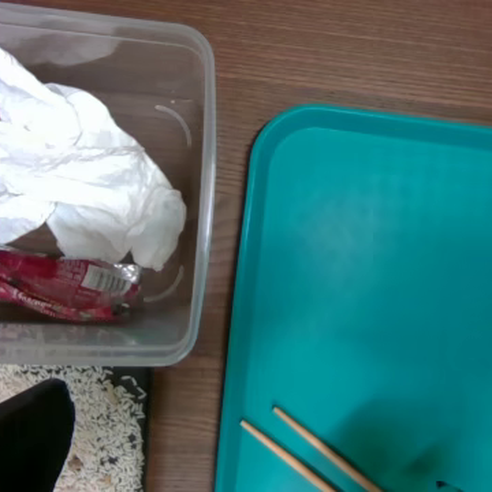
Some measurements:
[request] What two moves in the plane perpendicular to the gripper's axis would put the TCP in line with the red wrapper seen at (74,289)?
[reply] Left by 148 mm and down by 89 mm
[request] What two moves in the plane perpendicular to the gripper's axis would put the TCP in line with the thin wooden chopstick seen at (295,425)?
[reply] Right by 7 mm and down by 203 mm
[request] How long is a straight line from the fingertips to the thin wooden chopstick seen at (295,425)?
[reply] Approximately 270 mm
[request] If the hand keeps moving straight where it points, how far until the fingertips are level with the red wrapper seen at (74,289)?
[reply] Approximately 193 mm
